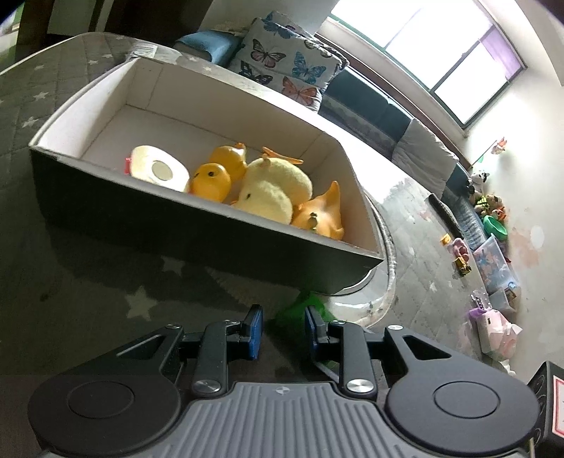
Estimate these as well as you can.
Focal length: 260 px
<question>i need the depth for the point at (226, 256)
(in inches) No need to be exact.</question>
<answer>It's 7in away.</answer>
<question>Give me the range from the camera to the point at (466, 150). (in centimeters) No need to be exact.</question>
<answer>Its depth is about 234cm.</answer>
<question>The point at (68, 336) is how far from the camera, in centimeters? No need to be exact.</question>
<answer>Somewhere near 12cm.</answer>
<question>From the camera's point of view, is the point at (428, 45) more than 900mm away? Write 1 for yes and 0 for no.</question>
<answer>1</answer>
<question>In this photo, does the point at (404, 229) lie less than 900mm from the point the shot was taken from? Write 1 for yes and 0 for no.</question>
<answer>1</answer>
